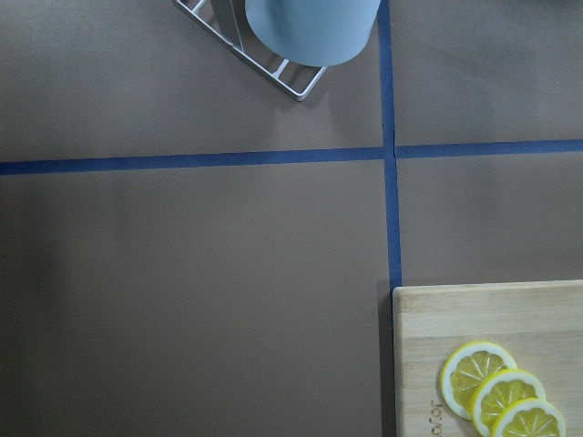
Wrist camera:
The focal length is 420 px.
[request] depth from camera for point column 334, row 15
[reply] 20.9 cm from the camera.
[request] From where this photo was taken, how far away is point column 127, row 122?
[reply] The camera is 32.9 cm from point column 127, row 122.
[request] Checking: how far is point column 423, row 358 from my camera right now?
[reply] I'd say 31.9 cm.
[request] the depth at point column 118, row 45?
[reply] Estimated at 32.9 cm.
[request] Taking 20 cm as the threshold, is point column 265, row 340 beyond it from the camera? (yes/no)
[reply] yes
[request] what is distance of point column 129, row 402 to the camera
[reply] Roughly 32.7 cm from the viewpoint.
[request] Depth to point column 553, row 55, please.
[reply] It's 33.7 cm away.
